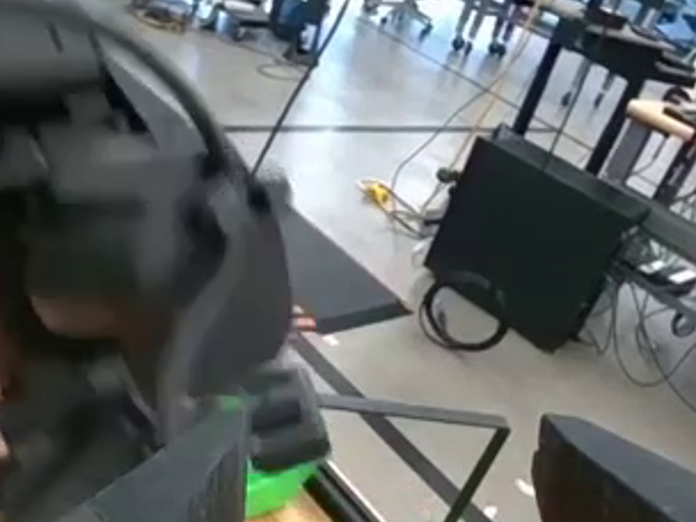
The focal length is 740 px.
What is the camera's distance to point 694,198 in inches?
123.91

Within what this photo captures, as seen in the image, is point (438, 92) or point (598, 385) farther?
point (438, 92)

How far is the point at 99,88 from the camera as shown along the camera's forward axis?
9.49 inches

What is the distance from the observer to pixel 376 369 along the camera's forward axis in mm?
2227

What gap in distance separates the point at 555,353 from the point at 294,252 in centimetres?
99.5

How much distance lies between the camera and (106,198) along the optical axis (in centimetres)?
22.1

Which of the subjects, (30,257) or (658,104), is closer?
(30,257)

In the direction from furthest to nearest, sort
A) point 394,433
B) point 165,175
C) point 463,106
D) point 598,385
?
point 463,106 → point 598,385 → point 394,433 → point 165,175

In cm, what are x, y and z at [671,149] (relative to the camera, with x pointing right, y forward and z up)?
(132.0, 310.3, 44.9)

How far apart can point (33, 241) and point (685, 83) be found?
3.257 meters

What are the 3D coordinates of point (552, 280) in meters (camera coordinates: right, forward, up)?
(0.697, 2.566, -0.069)

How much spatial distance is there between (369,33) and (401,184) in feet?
8.690

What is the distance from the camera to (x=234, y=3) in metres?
4.993

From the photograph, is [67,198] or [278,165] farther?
[278,165]

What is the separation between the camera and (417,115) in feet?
15.035

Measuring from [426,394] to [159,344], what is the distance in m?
2.038

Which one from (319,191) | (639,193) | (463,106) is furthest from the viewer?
(463,106)

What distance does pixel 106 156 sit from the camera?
0.228 meters

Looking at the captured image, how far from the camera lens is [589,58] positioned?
3067mm

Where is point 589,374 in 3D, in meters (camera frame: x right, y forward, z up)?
(0.845, 2.616, -0.399)

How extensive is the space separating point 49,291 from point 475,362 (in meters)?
2.283

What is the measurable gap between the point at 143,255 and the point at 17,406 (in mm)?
98

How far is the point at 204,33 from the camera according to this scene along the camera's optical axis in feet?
15.736
